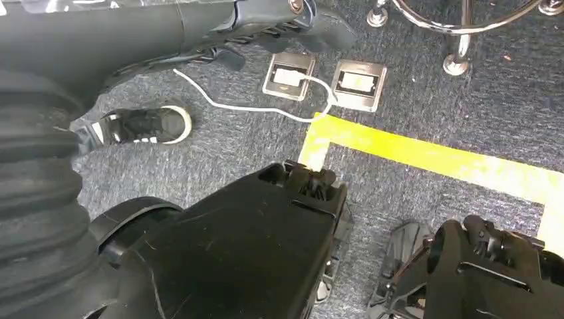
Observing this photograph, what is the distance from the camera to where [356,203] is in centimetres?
72.1

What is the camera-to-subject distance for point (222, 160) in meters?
0.846

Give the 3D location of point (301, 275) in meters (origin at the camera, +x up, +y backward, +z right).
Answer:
(-0.067, -0.164, 0.009)

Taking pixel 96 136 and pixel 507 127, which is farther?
pixel 96 136

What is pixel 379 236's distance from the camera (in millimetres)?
699

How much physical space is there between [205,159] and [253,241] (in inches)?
28.37

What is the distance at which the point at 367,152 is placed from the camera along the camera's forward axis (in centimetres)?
72.1

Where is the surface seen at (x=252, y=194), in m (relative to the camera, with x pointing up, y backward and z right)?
(-0.028, -0.235, -0.028)

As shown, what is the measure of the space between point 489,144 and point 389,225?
0.956ft

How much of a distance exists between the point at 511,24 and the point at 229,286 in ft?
2.774

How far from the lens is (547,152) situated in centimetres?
60.3

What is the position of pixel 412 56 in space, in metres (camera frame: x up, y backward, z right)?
(0.262, -0.710, 0.315)

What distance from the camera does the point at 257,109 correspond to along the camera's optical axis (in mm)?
829

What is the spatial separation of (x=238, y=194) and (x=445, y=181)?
0.595 meters

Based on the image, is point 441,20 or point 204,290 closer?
point 204,290

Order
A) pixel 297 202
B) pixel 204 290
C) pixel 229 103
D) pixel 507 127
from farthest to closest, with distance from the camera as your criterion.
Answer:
pixel 229 103
pixel 507 127
pixel 297 202
pixel 204 290

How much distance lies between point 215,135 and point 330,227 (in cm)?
70.3

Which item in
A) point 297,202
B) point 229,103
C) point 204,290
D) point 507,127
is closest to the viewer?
point 204,290

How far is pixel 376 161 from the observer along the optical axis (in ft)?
2.337

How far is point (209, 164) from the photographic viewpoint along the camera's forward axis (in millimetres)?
857

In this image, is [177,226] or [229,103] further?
[229,103]

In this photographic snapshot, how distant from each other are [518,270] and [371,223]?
512 millimetres

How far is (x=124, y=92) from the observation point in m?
1.014
